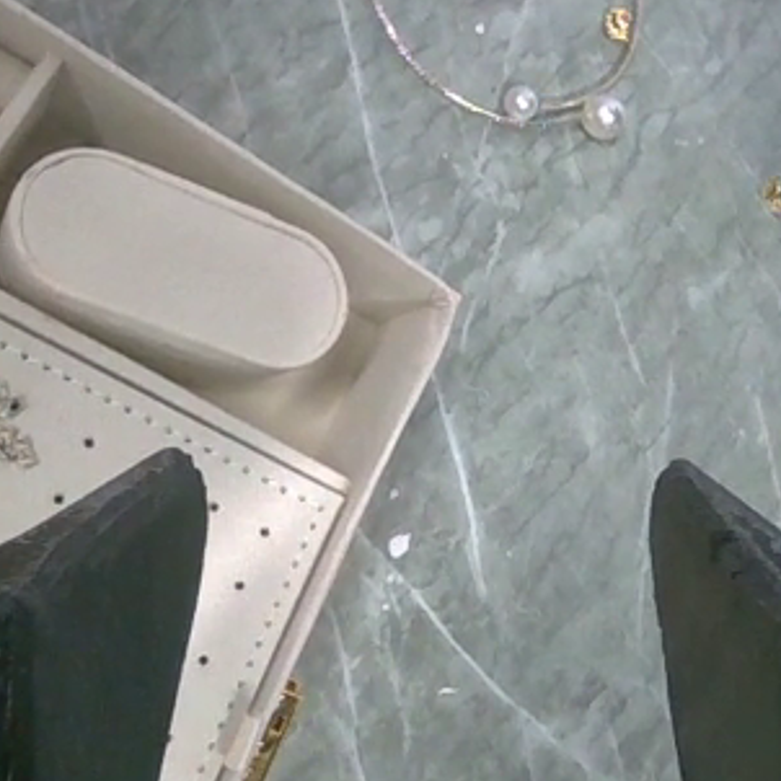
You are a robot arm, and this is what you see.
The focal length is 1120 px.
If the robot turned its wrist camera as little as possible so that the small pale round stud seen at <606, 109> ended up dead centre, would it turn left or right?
Right.
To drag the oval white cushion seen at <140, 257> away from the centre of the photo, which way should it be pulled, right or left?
Left.
